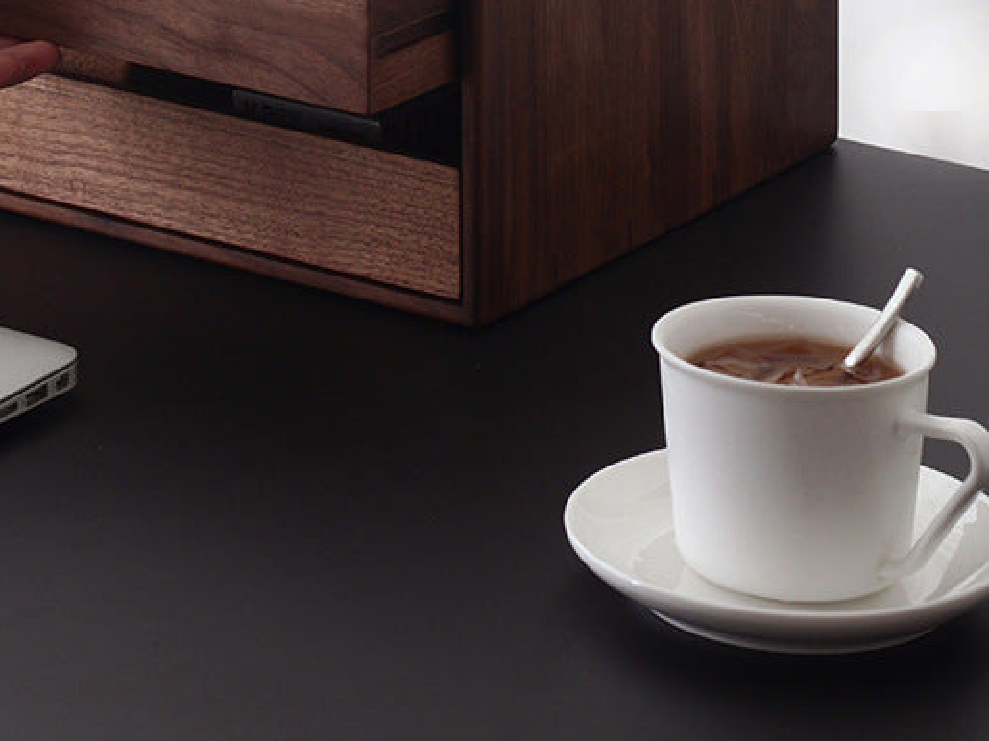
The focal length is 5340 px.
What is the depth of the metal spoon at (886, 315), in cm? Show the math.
Opposite edges: (920, 271), (849, 374)
Real size parallel to the image plane ≈ 3.9 cm
Size in pixels = √((920 − 849)² + (374 − 271)²) = 125 px
Depth = focal length × real size ÷ size in pixels = 5340 × 3.9 ÷ 125 = 166.6 cm
